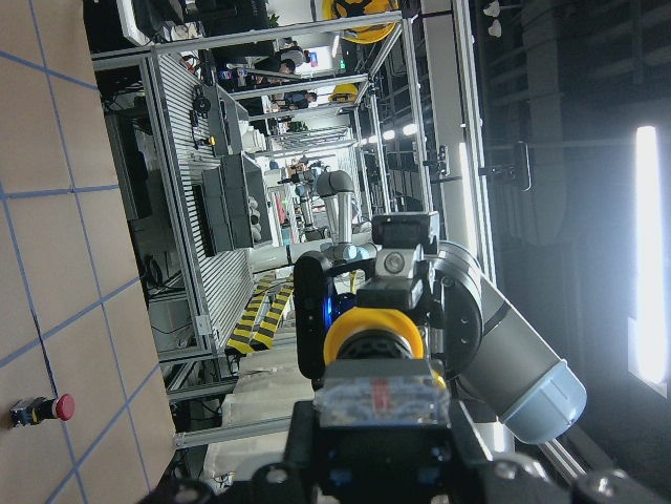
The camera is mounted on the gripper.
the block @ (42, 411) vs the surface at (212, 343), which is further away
the surface at (212, 343)
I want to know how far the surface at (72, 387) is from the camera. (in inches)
roughly 35.2in
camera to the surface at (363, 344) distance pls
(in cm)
roughly 17.0cm
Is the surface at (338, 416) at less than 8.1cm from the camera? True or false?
false
